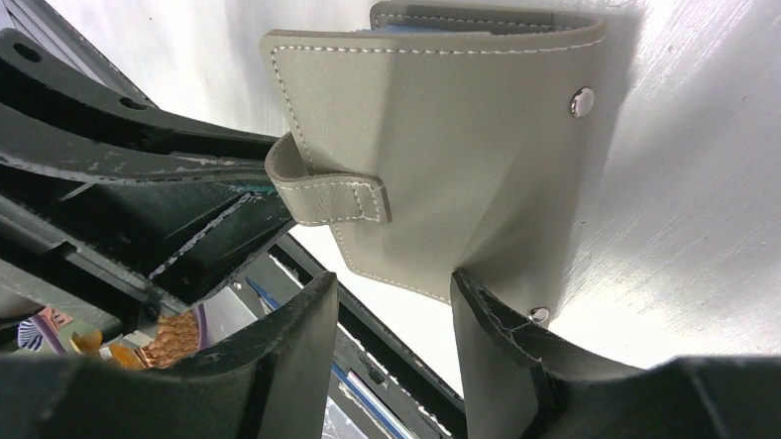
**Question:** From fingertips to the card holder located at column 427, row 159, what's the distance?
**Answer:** Approximately 5.4 centimetres

